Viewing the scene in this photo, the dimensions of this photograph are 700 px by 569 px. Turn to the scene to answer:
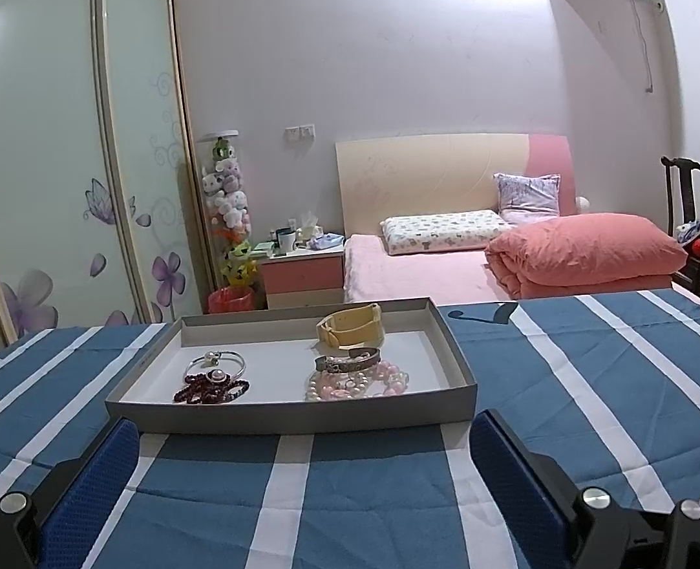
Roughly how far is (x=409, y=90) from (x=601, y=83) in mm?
1407

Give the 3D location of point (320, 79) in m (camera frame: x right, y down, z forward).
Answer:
(-0.145, -1.220, 2.146)

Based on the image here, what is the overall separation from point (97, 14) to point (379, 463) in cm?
197.4

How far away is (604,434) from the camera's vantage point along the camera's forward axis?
0.849ft

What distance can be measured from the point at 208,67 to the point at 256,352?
2.31 metres

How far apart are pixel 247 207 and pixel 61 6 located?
1.62 meters

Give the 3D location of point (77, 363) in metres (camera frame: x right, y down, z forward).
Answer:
(-0.377, 0.109, 0.455)

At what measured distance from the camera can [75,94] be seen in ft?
3.83

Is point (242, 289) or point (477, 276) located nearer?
point (477, 276)

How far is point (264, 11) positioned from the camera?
2006 mm

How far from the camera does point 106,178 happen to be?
55.79 inches

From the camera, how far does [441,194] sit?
2259 mm

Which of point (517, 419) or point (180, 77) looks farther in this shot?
point (180, 77)

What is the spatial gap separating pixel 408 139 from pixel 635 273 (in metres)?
1.49

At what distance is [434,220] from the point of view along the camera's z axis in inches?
83.24

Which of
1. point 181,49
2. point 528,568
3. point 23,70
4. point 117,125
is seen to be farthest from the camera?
point 181,49

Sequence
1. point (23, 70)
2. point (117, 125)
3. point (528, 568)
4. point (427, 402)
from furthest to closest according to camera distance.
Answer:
point (117, 125)
point (23, 70)
point (427, 402)
point (528, 568)

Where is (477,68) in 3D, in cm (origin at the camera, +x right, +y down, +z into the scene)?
(81.4, -131.5, 210.5)

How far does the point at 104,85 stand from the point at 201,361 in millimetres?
1550

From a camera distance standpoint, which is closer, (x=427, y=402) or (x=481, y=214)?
(x=427, y=402)

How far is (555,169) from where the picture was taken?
2178mm

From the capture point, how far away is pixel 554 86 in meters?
2.11

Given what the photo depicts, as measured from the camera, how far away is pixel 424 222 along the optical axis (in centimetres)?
208.6
